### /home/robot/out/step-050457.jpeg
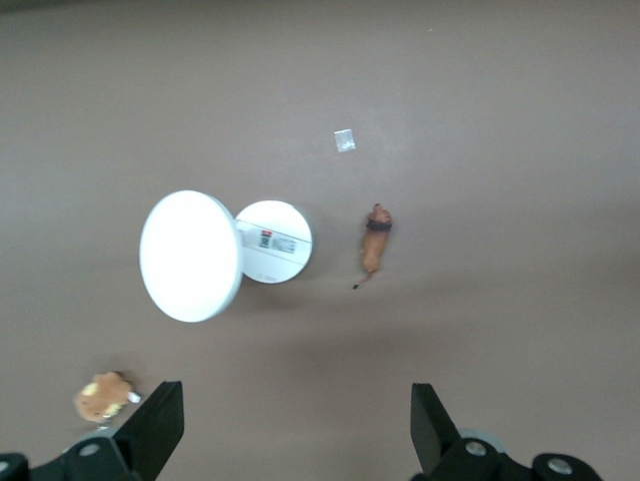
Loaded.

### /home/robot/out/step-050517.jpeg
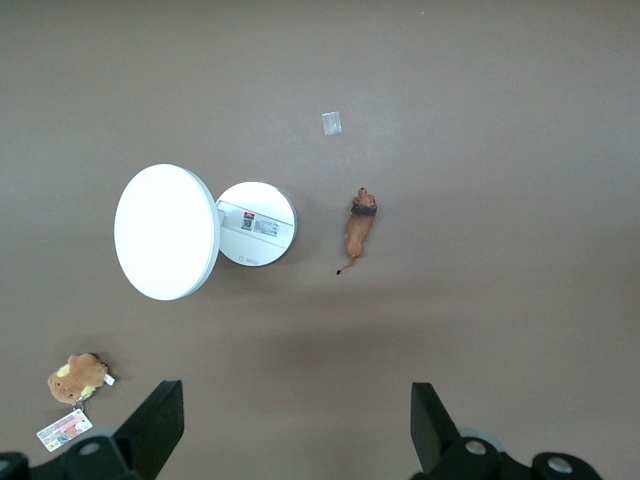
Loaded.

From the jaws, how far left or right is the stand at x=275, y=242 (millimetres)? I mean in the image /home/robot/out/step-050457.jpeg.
Left 58 mm.
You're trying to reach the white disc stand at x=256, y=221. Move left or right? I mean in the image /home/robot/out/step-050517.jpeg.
Left.
